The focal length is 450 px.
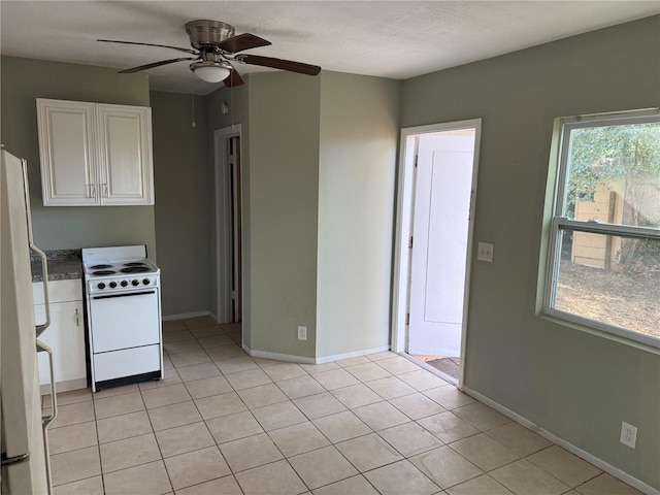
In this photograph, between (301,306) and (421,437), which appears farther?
(301,306)

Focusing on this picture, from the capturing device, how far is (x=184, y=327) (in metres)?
4.88

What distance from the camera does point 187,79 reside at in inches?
162

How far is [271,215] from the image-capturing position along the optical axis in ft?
12.8

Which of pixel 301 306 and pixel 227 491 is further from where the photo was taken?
pixel 301 306

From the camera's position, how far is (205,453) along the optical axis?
8.89ft

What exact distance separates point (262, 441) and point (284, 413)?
368 mm

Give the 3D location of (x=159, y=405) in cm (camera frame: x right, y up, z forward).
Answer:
(-122, -113, 325)

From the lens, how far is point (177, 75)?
12.9 feet

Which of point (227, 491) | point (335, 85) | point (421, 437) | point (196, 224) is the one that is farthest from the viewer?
point (196, 224)

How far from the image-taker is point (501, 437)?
295cm

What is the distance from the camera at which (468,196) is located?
3.98m

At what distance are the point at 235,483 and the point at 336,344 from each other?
5.90ft

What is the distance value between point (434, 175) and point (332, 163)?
93 centimetres

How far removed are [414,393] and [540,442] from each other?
95 cm

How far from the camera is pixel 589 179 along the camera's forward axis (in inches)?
107

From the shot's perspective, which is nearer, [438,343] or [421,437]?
[421,437]

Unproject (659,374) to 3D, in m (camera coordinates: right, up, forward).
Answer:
(1.71, -0.66, 2.36)

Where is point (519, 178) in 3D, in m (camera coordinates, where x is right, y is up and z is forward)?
(1.26, 0.46, 3.03)

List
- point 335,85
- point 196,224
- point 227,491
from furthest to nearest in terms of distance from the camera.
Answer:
point 196,224
point 335,85
point 227,491

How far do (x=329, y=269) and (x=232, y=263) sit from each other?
1465 millimetres

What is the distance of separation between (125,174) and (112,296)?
0.97 meters

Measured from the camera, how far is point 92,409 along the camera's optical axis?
3.17 meters
